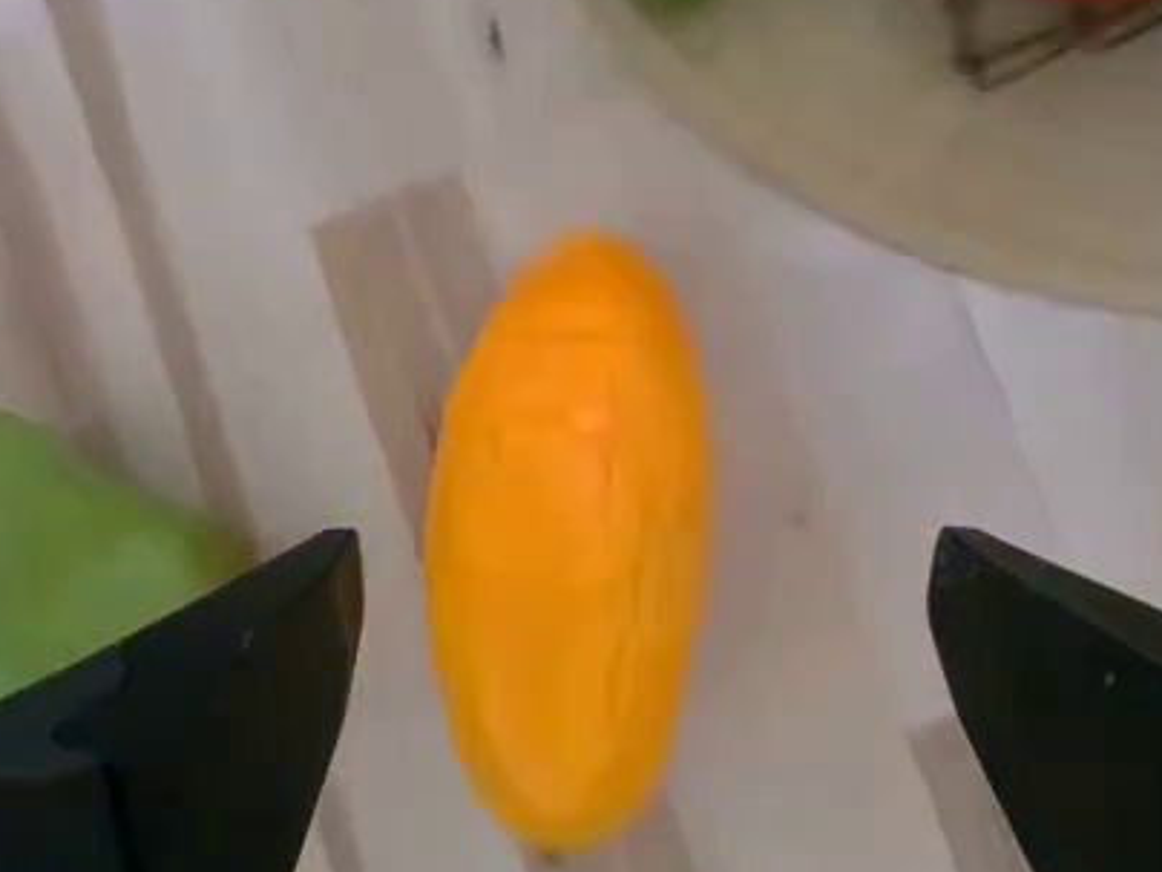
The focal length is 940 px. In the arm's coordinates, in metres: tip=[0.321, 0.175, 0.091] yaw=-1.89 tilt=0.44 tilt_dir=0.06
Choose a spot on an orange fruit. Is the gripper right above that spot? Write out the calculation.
Orange fruit: pixel (568, 528)
Where the gripper would land: (678, 535)
Error right in the image: about -0.018 m
Error up in the image: about 0.001 m
Image right, in the arm's axes = (cos(yaw), sin(yaw)) = (cos(-1.89), sin(-1.89)) = (-0.314, -0.949)
Image up, in the arm's axes = (-sin(yaw), cos(yaw)) = (0.949, -0.314)
Move = error right * image right + error up * image up = -0.018 * (-0.314, -0.949) + 0.001 * (0.949, -0.314) = (0.007, 0.017) m
New position = tip + move = (0.321, 0.175) + (0.007, 0.017) = (0.328, 0.192) m
Distance to move = sqrt(0.007^2 + 0.017^2) = 0.018 m
Lined up (within 0.02 m)? 0.018 < 0.02, so yes
